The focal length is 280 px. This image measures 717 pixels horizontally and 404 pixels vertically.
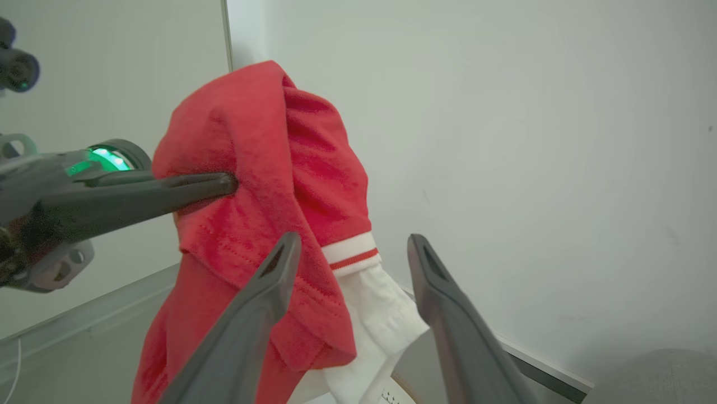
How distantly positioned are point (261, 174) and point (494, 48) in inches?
21.32

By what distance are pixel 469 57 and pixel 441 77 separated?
0.063 metres

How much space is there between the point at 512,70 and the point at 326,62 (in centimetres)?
48.0

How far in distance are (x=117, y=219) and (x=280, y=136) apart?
0.078 metres

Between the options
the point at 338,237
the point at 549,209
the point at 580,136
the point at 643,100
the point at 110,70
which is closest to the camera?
the point at 338,237

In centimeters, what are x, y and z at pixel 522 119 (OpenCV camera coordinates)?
(30.1, -18.9, 48.0)

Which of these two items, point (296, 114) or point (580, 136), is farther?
point (580, 136)

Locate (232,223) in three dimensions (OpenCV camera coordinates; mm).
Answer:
(-59, 0, 130)

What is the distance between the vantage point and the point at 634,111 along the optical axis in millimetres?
378

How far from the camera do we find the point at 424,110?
0.601 meters

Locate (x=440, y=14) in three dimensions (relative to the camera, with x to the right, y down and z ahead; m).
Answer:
(0.164, -0.405, 0.512)

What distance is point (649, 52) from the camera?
34.5cm

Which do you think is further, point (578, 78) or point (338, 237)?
point (578, 78)

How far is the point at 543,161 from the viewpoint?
0.480 meters

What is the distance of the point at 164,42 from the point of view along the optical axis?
0.678m

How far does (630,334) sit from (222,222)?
689 millimetres

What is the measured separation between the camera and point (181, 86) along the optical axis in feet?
2.273

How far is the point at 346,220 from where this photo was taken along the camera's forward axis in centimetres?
13.4

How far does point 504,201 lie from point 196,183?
567 millimetres

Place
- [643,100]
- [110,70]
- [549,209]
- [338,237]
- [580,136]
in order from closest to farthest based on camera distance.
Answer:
[338,237]
[643,100]
[580,136]
[549,209]
[110,70]

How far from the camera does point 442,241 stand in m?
0.678

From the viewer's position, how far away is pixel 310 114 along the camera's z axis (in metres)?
0.143

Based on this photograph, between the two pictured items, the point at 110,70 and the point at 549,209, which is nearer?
the point at 549,209
